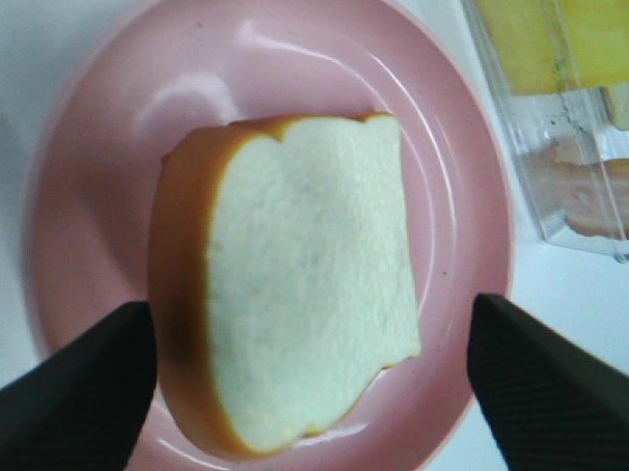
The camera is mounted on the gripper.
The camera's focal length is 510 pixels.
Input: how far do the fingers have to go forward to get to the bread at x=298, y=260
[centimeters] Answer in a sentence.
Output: Moving straight along its axis, the tool tip reaches the level of the bread at x=298, y=260 after 3.4 centimeters.
